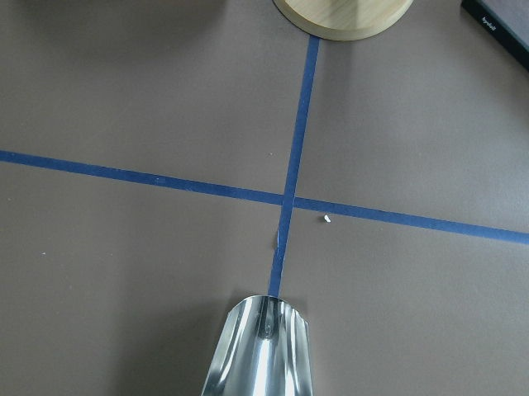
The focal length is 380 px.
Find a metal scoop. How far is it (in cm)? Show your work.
Location: (261, 359)
Opposite edges: (217, 345), (307, 345)
Apparent size = 307 − 217 = 90 px
Physical size ≈ 7.9 cm
Depth = focal length × physical size ÷ apparent size = 380 × 7.9 ÷ 90 = 33.4 cm
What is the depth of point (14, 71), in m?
0.358
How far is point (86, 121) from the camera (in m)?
0.357
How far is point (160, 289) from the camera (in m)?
0.351
